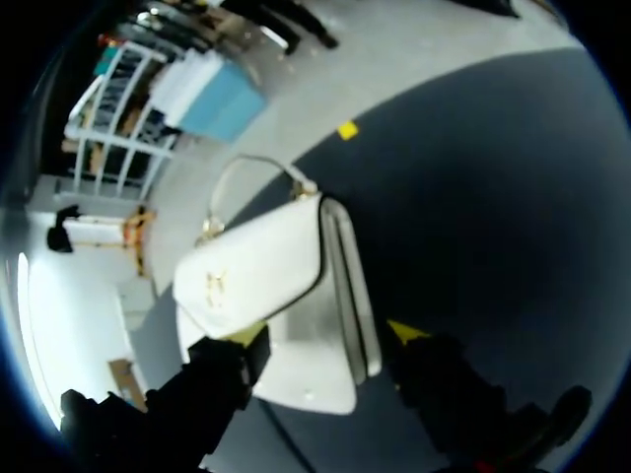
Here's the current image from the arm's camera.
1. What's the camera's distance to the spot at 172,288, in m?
0.306
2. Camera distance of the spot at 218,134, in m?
1.272
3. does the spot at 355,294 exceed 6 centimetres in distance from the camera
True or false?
true
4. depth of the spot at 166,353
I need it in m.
0.354
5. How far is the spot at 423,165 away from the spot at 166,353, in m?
0.606
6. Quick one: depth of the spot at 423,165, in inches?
5.2
